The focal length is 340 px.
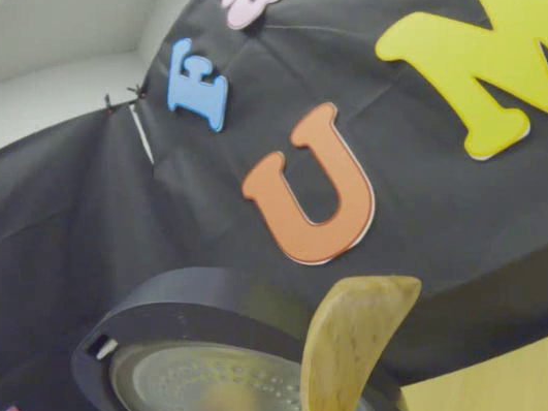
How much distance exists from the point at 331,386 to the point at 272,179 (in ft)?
2.406

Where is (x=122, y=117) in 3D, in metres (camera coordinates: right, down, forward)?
(-0.532, -0.382, 1.088)

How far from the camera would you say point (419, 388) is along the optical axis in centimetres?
53.7

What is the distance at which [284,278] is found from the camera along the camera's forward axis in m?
0.845

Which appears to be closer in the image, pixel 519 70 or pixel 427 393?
pixel 519 70

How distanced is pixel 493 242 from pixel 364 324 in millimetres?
521

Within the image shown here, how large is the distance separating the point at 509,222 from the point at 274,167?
519 millimetres

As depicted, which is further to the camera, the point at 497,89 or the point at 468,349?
the point at 468,349

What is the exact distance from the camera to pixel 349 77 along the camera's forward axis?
2.055 ft

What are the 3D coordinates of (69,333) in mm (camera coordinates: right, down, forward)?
(-637, 373, 825)

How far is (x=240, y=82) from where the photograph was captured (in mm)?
824

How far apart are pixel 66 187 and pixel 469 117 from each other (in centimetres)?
111.5

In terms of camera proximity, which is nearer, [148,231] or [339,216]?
[339,216]

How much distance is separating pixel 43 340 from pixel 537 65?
4.581ft

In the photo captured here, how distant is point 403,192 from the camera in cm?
59.4

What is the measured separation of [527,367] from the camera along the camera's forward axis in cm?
38.2

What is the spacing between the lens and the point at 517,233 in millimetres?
456

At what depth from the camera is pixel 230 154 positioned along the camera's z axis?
89.5 centimetres

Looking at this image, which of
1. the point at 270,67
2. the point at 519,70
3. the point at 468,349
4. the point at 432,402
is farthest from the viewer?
the point at 270,67

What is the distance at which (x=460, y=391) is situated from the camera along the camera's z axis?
44.0 cm

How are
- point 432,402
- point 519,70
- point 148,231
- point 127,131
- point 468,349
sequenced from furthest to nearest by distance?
point 127,131 → point 148,231 → point 468,349 → point 432,402 → point 519,70

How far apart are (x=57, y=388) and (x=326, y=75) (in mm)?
1209

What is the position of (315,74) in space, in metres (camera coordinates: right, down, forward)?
(0.074, -0.321, 0.678)
